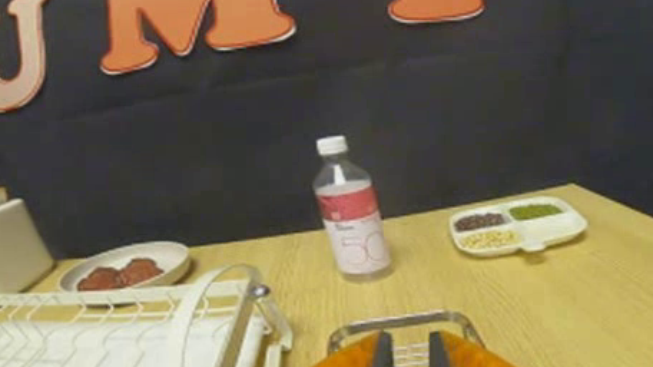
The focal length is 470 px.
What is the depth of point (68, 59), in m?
0.628
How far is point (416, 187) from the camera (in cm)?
72.7
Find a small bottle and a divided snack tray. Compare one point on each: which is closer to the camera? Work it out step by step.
Small bottle: at (342, 182), depth ≈ 46.7 cm
Divided snack tray: at (514, 237), depth ≈ 52.2 cm
Compare the depths: 46.7 < 52.2
Closer to the camera: small bottle
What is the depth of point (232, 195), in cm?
69.9
